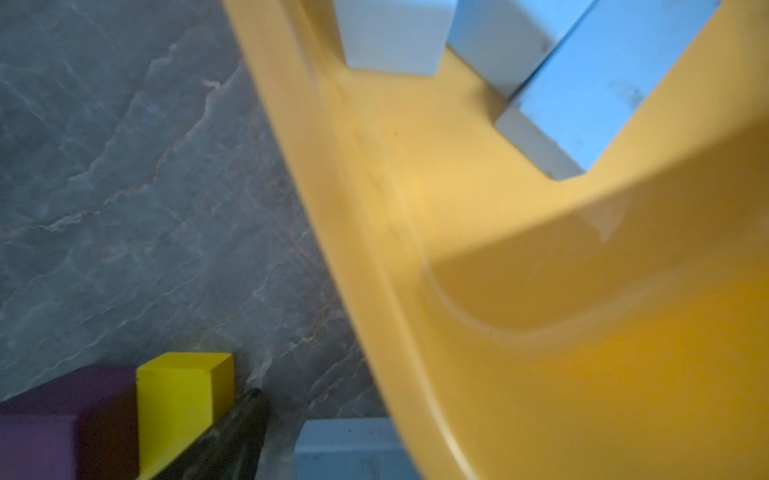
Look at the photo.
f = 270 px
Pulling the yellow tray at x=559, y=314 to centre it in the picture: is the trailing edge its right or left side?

Right.

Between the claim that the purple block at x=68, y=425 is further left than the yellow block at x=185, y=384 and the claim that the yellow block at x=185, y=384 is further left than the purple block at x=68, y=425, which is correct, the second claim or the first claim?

The first claim.

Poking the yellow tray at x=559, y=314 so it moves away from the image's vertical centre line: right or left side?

Left.

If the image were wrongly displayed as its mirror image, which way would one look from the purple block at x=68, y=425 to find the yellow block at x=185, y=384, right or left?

Left.

